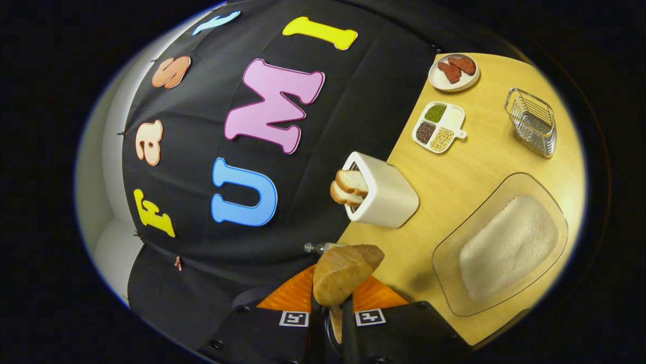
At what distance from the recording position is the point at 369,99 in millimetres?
576

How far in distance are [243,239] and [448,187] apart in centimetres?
85.9

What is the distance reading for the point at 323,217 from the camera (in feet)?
2.430

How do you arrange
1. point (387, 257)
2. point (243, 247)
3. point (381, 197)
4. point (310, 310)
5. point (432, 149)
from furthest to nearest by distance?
point (243, 247) > point (387, 257) > point (432, 149) > point (381, 197) > point (310, 310)

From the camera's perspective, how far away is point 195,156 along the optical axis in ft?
1.842

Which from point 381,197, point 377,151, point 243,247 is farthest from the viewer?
point 243,247

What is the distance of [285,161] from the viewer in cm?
63.0

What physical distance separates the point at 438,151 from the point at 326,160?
400 millimetres

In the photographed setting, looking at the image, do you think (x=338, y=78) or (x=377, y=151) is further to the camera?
(x=377, y=151)

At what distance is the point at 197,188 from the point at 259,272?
635 mm

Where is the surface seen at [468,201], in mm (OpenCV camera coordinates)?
(311, 43, 266)

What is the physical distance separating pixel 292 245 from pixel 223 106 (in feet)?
2.493

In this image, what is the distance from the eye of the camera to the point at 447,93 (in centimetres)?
34.8

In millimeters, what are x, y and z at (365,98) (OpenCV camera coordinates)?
(157, -363, 573)

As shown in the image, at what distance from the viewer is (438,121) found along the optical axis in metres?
0.376

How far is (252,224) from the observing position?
69.7cm

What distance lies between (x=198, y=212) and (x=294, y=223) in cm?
48.5

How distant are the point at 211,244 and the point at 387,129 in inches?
41.83

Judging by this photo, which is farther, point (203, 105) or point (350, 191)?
point (203, 105)

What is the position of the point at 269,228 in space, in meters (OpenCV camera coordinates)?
(-0.248, 0.236, 0.730)

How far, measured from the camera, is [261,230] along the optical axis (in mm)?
732

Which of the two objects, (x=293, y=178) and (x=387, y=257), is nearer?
(x=387, y=257)

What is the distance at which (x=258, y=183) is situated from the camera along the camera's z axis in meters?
0.641
